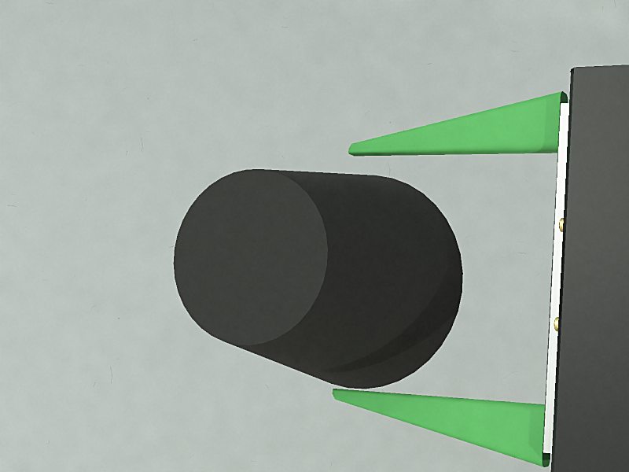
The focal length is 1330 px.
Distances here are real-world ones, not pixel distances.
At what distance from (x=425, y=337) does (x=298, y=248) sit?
0.086 meters

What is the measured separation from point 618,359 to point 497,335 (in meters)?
1.336

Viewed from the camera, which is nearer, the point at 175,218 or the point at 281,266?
the point at 281,266

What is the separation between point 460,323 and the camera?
1.765 metres

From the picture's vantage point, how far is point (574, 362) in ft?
1.454

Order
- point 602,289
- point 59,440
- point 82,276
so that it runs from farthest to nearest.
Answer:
point 82,276, point 59,440, point 602,289

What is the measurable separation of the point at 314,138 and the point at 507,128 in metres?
1.416

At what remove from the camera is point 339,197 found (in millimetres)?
477

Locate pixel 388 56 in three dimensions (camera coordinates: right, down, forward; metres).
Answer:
(0.109, -0.267, 1.971)

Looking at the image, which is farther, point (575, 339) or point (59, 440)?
point (59, 440)

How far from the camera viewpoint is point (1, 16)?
6.342 ft

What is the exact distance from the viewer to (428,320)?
516 mm

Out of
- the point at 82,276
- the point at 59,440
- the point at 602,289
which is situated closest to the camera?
the point at 602,289

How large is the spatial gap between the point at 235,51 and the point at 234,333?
1.513 m

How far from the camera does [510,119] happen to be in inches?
18.71

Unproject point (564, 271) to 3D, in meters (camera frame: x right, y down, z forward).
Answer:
(0.085, 0.012, 0.448)

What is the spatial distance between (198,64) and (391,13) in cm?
30.9

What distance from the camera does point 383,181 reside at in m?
0.532

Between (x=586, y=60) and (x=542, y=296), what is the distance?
0.418 m

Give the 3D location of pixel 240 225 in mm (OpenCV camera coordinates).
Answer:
(-26, -4, 471)

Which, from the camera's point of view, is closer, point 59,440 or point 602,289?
point 602,289

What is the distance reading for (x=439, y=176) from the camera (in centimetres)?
187.6

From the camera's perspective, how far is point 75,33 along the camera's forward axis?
6.338 ft
